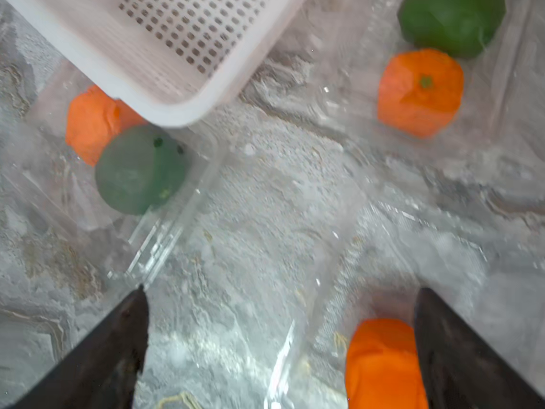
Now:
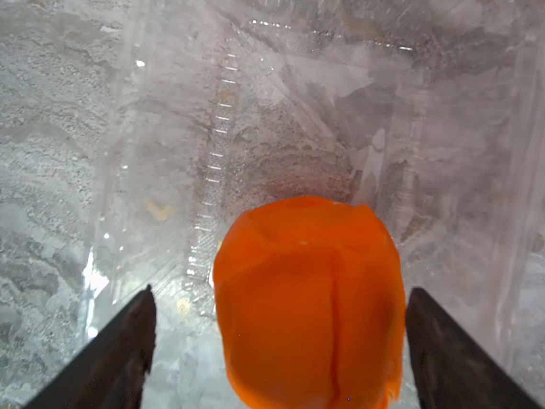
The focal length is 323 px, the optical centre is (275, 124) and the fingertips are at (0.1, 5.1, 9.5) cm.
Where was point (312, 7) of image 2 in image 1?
[419, 204]
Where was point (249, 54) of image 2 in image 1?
[375, 220]
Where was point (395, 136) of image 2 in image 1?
[461, 299]
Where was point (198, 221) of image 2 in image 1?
[325, 314]
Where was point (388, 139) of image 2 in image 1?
[456, 299]
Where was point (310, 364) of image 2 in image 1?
out of view
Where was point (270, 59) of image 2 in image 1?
[387, 227]
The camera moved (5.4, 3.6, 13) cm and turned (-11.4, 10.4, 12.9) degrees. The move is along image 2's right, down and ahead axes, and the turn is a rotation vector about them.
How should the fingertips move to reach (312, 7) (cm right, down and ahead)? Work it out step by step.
Match in image 1: (419, 204)
Lens distortion: small, but non-square pixels can throw off triangulation
Estimated depth: about 15.6 cm
Right of the camera: about 1.8 cm
Down from the camera: about -5.3 cm
From the fingertips = (right, down, depth) - fingertips = (1.8, -5.3, 15.6) - (0.1, 5.1, 9.5) = (1.7, -10.4, 6.1) cm
Is that point where the fingertips would close? no
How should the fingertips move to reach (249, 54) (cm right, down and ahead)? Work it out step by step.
Match in image 1: (375, 220)
Lens distortion: small, but non-square pixels can throw off triangulation
Estimated depth: about 15.8 cm
Right of the camera: about -1.3 cm
Down from the camera: about -3.2 cm
From the fingertips = (right, down, depth) - fingertips = (-1.3, -3.2, 15.8) - (0.1, 5.1, 9.5) = (-1.4, -8.3, 6.3) cm
Is that point where the fingertips would close? no
